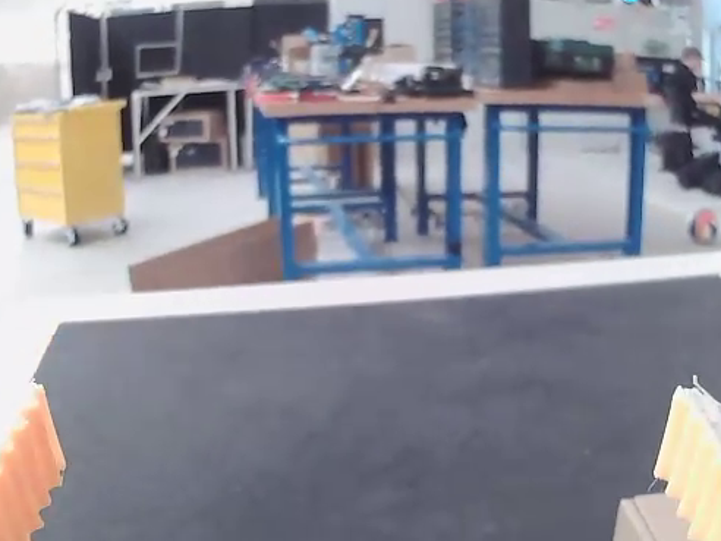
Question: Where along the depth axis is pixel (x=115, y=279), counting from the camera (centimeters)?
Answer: 369

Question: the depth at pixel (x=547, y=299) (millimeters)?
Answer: 998

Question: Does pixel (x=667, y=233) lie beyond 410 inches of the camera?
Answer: no

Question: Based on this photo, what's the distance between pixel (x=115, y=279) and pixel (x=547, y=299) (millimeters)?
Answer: 3034

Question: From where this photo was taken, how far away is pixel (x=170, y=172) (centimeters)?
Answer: 701

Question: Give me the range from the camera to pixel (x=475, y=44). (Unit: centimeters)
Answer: 314

